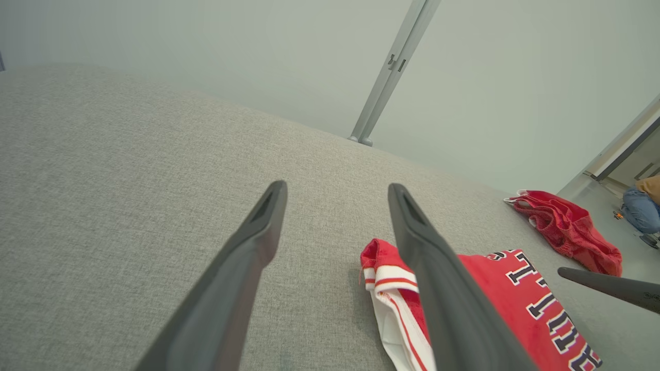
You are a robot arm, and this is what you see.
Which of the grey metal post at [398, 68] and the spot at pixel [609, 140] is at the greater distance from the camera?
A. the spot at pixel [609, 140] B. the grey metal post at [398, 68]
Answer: A
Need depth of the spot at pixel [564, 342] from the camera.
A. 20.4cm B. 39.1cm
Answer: A
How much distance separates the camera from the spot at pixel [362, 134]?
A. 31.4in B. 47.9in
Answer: A
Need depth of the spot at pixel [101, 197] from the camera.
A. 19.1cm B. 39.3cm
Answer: A
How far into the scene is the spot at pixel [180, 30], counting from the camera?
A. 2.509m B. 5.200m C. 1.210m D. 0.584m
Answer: D
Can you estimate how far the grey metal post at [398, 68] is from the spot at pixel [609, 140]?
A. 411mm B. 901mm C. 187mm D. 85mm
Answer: B
